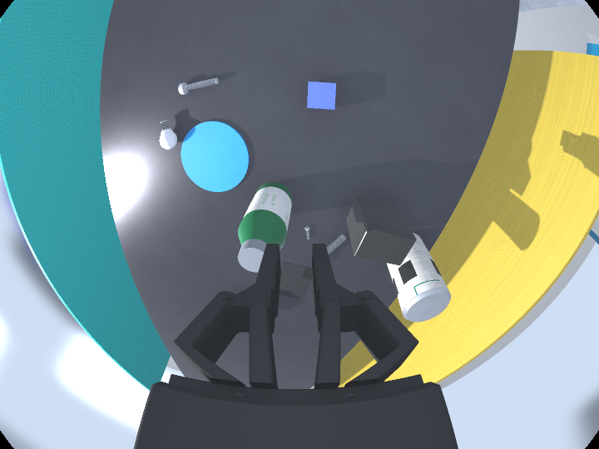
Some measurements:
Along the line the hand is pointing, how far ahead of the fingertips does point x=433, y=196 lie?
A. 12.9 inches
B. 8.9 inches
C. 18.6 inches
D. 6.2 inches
D.
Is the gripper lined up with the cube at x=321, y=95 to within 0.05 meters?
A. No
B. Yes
A.
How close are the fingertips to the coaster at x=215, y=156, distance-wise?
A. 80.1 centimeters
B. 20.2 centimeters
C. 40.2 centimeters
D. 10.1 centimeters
B.
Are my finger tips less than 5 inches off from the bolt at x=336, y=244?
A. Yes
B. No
B.
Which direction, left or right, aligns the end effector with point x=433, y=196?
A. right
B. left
A.
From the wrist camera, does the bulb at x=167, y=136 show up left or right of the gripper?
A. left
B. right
A.
